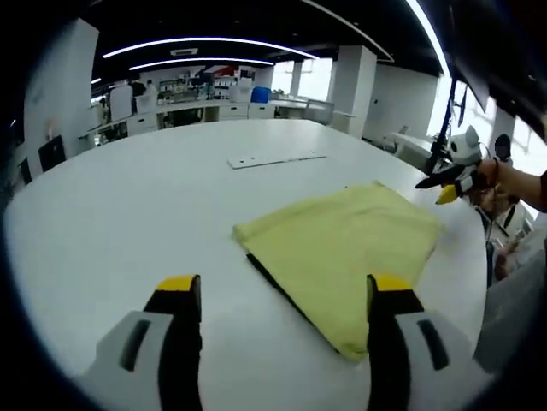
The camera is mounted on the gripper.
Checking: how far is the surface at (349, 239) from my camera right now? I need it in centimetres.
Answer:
About 24 cm.
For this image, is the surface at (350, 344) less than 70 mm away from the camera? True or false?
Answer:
false
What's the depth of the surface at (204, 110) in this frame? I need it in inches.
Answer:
Around 97 in.
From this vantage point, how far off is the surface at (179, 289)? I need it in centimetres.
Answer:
About 8 cm from the camera.
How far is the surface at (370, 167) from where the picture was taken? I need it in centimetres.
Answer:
About 52 cm.
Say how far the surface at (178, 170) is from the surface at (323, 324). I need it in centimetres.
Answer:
Around 40 cm.
